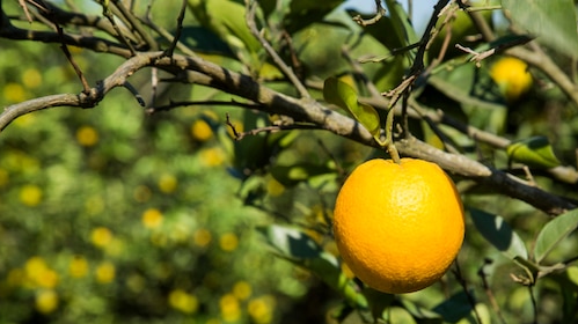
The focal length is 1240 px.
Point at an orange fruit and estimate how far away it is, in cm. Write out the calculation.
Position in the image: (399, 223)
Edge pixels: (393, 161), (404, 292)
Size in pixels = √((404 − 393)² + (292 − 161)²) = 131 px
Actual size ≈ 7.8 cm
Depth = focal length × actual size ÷ size in pixels = 1240 × 7.8 ÷ 131 = 73.8 cm
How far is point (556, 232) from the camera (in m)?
0.814
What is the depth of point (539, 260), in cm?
83.4
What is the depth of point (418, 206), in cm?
73.0
